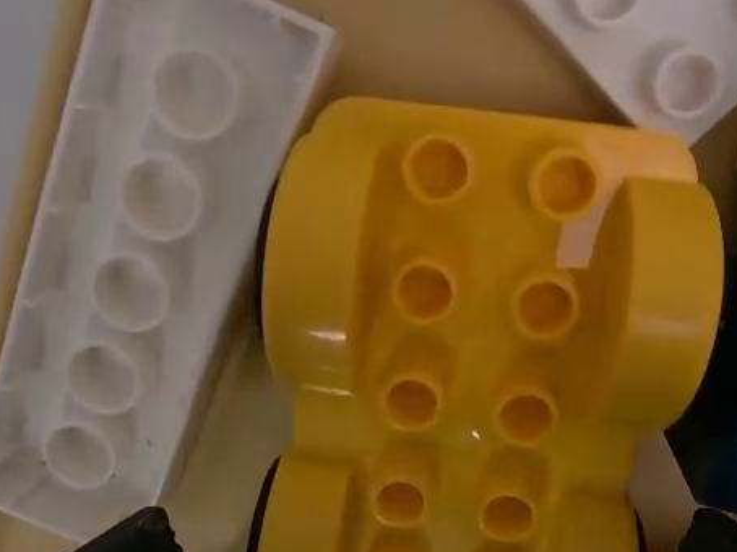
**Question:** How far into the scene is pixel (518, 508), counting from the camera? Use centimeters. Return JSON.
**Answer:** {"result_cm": 9.5}

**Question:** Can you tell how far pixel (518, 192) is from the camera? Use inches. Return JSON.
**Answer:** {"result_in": 3.4}

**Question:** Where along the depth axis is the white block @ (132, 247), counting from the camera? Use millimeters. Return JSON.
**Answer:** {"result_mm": 108}

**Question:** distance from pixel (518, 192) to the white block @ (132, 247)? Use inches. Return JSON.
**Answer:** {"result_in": 2.5}

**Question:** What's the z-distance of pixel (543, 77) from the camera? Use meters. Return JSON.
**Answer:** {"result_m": 0.099}

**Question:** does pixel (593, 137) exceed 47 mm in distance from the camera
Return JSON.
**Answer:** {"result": true}

